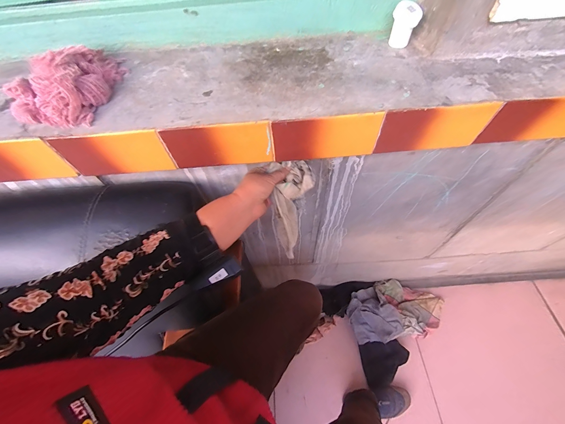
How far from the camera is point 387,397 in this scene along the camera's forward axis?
0.945m

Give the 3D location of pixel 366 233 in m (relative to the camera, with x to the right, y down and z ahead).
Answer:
(0.259, 0.066, 0.761)

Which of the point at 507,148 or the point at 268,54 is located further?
the point at 507,148

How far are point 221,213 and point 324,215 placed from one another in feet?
1.167

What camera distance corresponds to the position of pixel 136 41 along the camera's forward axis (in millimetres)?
420

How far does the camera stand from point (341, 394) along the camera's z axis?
979mm

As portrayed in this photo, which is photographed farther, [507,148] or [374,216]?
[374,216]

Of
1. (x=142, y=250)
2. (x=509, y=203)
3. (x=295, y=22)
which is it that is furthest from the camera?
(x=509, y=203)

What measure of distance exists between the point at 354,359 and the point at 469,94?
3.502 feet

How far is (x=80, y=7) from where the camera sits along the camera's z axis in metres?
0.410

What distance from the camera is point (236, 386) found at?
1.198 feet

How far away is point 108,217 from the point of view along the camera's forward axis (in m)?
0.435

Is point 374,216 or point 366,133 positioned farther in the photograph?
point 374,216

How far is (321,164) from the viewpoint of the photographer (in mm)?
477

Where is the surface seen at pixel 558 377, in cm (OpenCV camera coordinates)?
(117.8, 70.7, 105.2)

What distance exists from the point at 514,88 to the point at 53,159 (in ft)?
2.139

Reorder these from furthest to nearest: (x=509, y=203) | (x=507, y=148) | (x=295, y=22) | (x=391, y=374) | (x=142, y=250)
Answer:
(x=391, y=374), (x=509, y=203), (x=507, y=148), (x=295, y=22), (x=142, y=250)

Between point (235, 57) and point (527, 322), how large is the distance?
1699 millimetres

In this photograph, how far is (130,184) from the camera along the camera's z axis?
19.19 inches

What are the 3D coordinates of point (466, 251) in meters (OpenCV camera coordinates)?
(0.689, 0.150, 0.925)

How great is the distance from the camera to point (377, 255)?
91.0 centimetres

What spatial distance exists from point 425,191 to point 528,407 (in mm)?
1188

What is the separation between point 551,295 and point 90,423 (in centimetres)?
185.5
